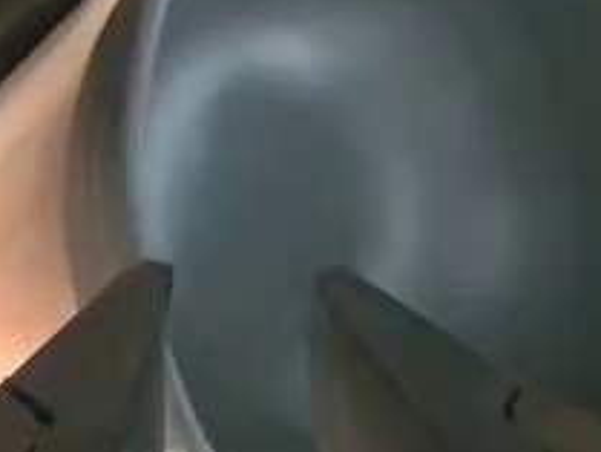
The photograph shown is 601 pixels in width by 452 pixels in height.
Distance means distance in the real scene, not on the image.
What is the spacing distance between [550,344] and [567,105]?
0.198 ft

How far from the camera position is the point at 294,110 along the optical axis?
0.234 metres

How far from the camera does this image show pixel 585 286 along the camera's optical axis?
0.247 meters

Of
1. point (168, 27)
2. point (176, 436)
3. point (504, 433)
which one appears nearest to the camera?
point (504, 433)

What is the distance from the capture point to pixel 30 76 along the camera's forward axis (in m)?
0.198

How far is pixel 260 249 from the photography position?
0.226 metres

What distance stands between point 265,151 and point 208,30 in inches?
1.33

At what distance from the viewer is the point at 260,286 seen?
22.5cm

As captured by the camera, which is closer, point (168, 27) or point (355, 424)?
point (355, 424)

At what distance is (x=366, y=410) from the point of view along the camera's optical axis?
0.086 metres

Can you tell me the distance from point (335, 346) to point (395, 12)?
6.16 inches

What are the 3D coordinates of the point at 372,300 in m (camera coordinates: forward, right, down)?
(0.096, 0.007, 0.007)

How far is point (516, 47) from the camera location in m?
0.243

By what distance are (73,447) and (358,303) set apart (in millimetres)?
39

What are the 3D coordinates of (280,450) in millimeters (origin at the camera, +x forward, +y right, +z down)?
(203, -5, 47)

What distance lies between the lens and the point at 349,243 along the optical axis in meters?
0.241

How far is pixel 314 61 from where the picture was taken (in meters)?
0.234

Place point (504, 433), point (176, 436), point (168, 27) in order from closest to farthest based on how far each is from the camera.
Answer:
1. point (504, 433)
2. point (176, 436)
3. point (168, 27)

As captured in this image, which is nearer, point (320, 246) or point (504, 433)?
point (504, 433)

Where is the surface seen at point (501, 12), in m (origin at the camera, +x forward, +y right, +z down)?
(0.239, 0.049, -0.053)

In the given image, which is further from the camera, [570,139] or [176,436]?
[570,139]

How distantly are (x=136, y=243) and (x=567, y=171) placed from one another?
0.145 meters

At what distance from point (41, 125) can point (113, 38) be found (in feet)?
0.178
